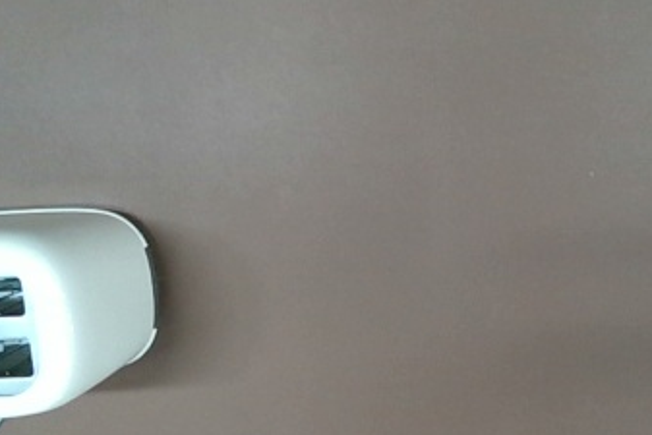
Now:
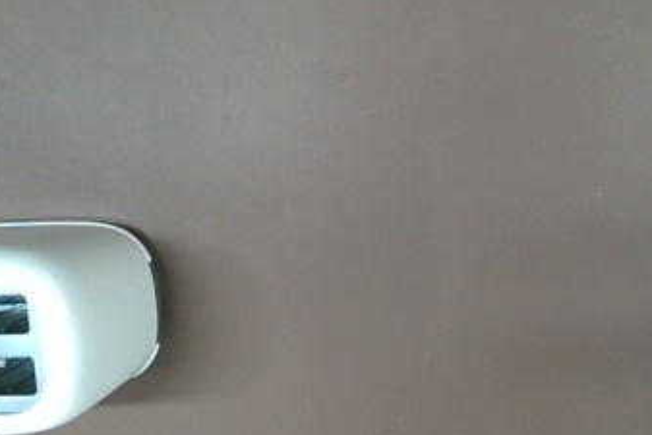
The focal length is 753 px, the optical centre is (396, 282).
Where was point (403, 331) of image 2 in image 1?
[399, 313]
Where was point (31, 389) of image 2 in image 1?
[28, 371]
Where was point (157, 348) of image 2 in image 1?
[155, 333]
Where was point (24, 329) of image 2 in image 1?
[20, 312]
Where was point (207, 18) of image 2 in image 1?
[199, 4]
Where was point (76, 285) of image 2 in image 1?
[72, 269]
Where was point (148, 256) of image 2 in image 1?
[143, 241]
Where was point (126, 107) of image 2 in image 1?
[120, 94]
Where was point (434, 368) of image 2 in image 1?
[430, 349]
